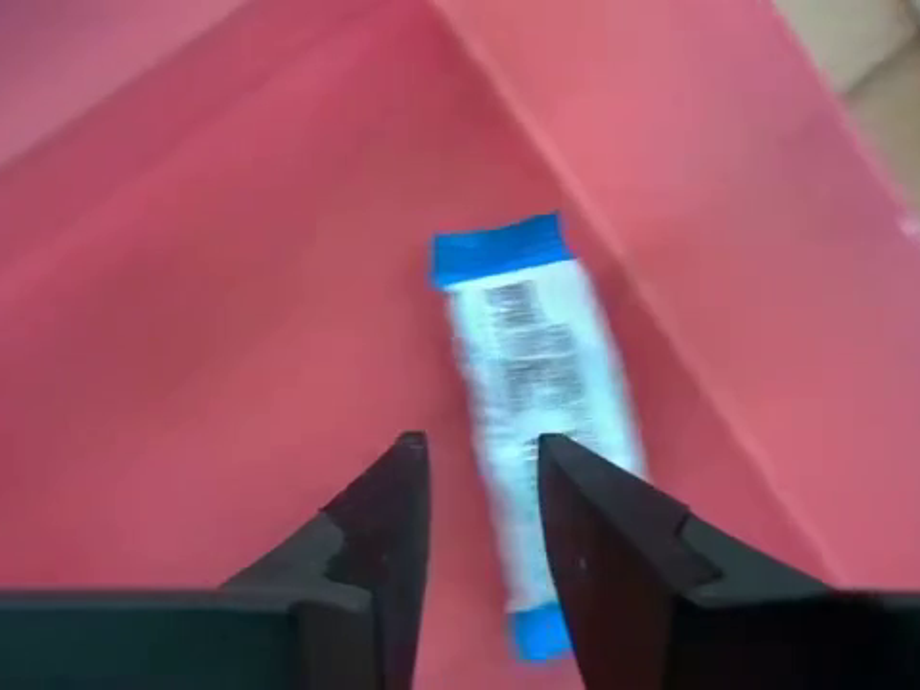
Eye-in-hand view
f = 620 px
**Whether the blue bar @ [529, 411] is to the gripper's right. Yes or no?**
Yes

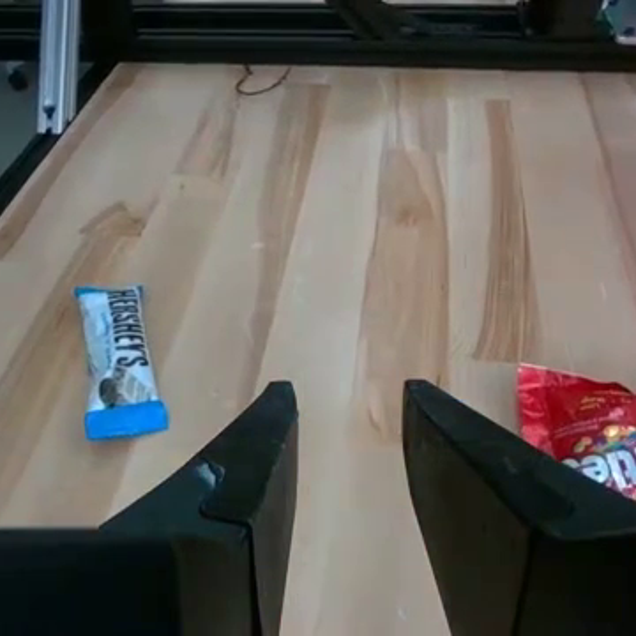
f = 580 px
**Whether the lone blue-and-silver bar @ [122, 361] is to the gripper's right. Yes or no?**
No

